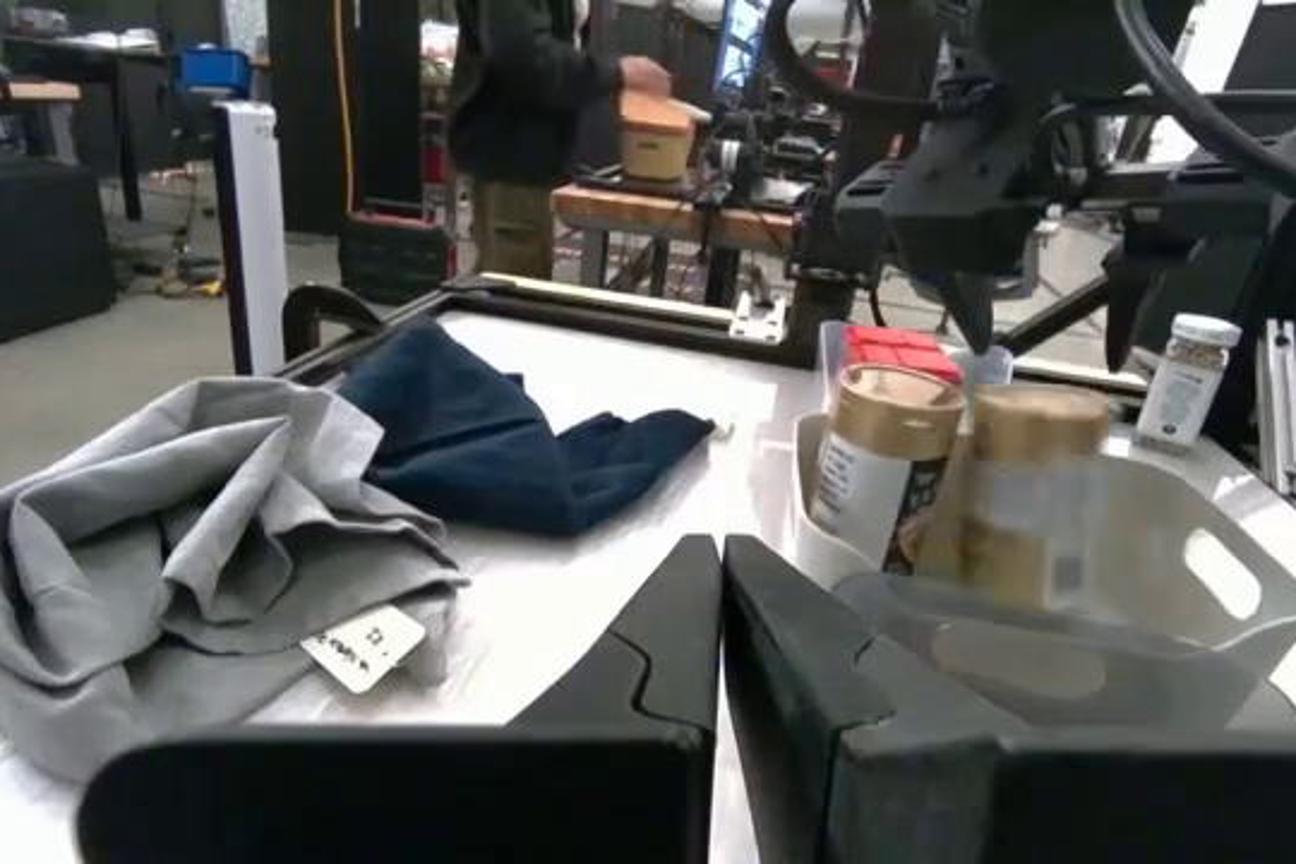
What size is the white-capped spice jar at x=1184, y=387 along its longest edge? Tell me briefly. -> 110 mm or so.
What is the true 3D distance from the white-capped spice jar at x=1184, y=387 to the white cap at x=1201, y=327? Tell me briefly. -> 49 mm
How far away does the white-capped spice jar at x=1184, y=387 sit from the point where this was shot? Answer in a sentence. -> The white-capped spice jar at x=1184, y=387 sits about 612 mm away.
